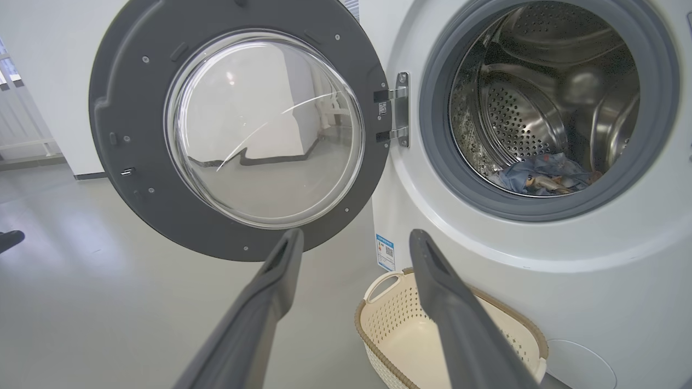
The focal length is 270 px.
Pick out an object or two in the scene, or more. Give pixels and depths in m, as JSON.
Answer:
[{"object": "washing machine", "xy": [572, 291], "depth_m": 0.359}, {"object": "steel drum", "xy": [517, 122], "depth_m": 0.630}, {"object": "floor", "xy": [106, 303], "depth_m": 0.698}]

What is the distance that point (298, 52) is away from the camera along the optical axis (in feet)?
1.135

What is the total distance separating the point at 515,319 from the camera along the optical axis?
0.429 m

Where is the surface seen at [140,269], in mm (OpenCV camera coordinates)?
(-636, 232, 815)

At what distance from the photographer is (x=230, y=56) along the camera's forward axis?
1.063 ft

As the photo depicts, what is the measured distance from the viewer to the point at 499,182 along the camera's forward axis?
491 mm

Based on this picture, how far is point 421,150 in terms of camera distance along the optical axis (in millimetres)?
492

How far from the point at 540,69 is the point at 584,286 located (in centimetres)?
45.5

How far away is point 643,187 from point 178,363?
804 mm

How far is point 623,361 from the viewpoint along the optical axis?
13.15 inches

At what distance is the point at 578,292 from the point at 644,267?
0.086 metres

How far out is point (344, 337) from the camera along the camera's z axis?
22.35 inches

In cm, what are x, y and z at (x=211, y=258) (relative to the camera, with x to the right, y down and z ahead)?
(-42.4, 20.2, 83.9)

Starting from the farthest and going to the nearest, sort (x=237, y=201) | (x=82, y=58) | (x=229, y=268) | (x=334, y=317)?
1. (x=82, y=58)
2. (x=229, y=268)
3. (x=334, y=317)
4. (x=237, y=201)

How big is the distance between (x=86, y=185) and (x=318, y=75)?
1802mm

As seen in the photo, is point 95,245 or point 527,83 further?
point 95,245

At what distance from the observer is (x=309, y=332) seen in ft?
1.920

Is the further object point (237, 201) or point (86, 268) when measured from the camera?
point (86, 268)
